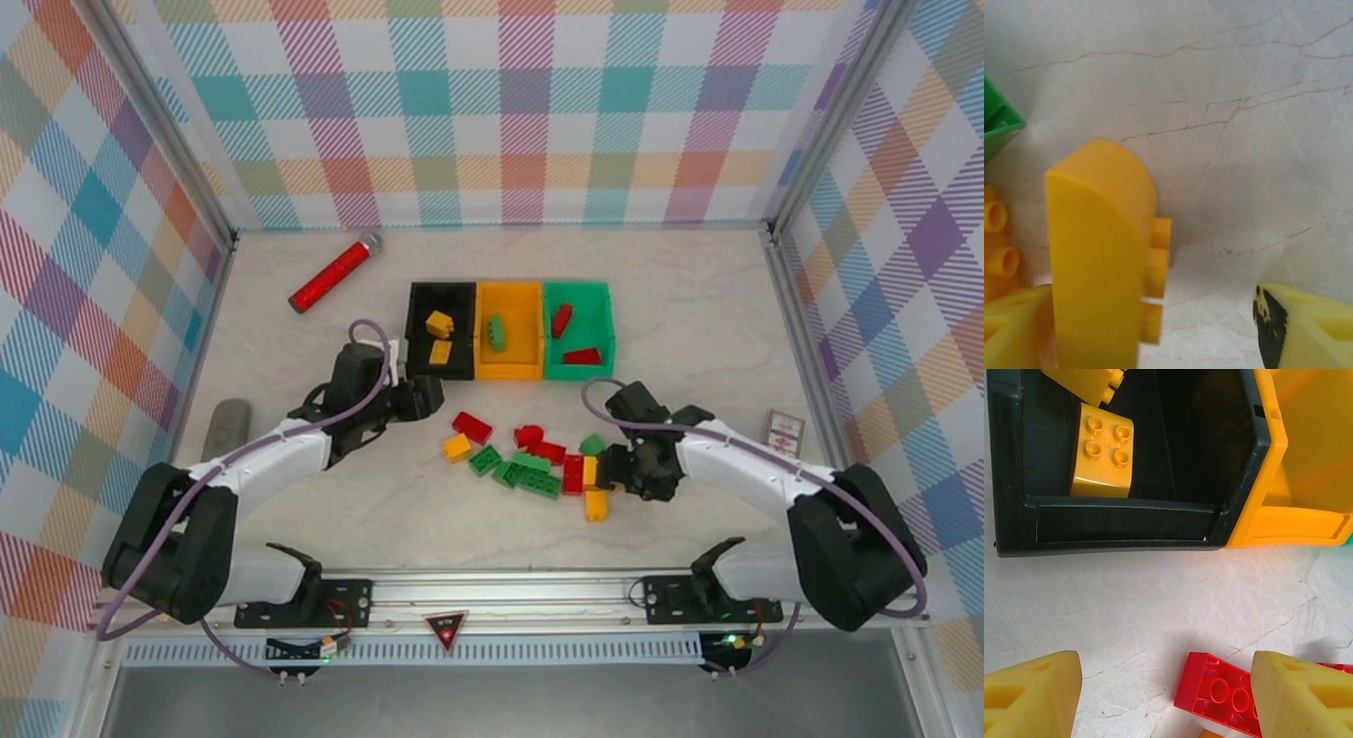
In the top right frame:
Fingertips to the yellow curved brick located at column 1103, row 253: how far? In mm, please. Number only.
39
